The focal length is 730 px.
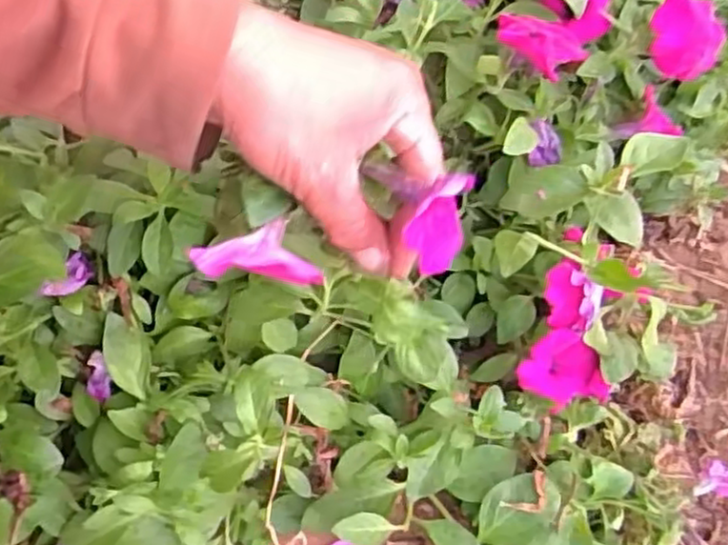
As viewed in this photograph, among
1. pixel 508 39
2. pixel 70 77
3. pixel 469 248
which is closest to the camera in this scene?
pixel 70 77

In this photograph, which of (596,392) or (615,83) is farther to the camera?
(615,83)

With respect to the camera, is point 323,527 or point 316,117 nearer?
point 316,117

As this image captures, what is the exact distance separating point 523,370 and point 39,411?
0.278 metres

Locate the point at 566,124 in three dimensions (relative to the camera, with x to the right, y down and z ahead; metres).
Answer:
(0.115, -0.084, 0.412)

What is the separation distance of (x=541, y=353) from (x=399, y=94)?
186 millimetres

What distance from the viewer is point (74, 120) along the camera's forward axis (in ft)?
0.949

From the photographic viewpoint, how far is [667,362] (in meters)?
0.462

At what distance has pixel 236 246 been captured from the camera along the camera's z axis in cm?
28.3

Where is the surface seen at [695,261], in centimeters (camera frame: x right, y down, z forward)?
(23.4, -0.8, 51.6)

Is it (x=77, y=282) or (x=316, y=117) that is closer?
(x=316, y=117)

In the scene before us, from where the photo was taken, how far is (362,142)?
0.283 metres

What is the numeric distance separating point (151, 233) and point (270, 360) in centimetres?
9.2

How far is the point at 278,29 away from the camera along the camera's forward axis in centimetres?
26.8

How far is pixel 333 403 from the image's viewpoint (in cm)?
40.8

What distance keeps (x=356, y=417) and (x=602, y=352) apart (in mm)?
141

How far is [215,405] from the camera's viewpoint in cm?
41.0

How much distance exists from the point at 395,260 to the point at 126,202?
0.150 m

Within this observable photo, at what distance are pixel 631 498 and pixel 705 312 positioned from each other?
5.13 inches

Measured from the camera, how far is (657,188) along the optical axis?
0.450 metres

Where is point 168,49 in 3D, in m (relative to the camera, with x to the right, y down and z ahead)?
(-0.069, -0.079, 0.256)

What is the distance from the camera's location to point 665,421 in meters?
0.462

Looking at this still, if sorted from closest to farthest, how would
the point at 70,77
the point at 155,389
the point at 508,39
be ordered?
the point at 70,77
the point at 508,39
the point at 155,389
